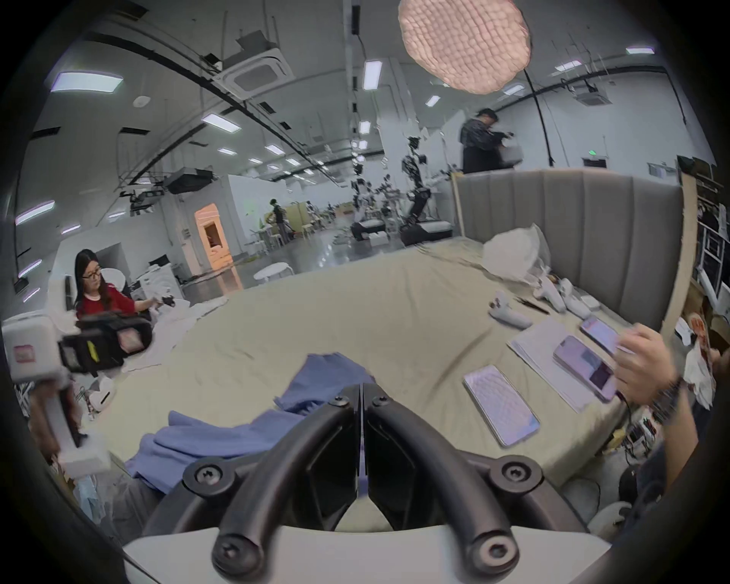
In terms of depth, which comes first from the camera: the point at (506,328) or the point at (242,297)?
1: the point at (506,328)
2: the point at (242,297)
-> 1
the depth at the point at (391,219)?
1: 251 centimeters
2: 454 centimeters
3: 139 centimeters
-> 2
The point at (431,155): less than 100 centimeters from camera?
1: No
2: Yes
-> 1
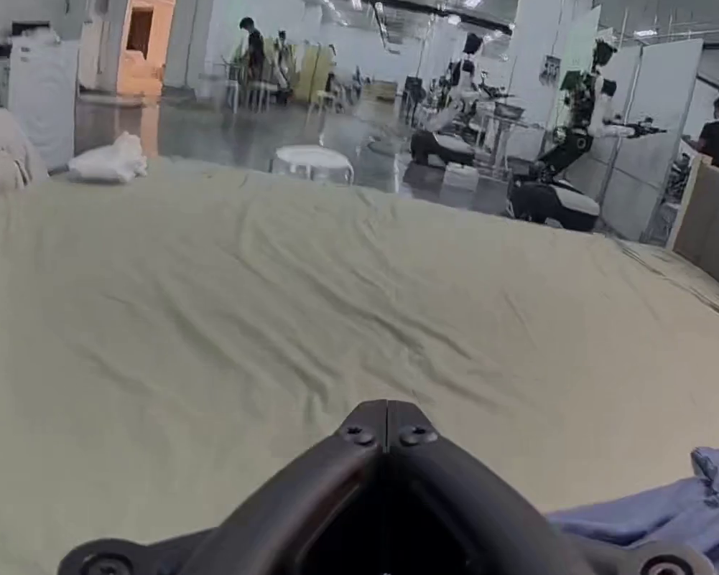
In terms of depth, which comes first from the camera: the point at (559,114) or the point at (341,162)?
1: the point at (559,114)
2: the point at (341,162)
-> 2
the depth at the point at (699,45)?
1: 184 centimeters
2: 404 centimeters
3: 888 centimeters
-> 1
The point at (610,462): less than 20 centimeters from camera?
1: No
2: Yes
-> 1
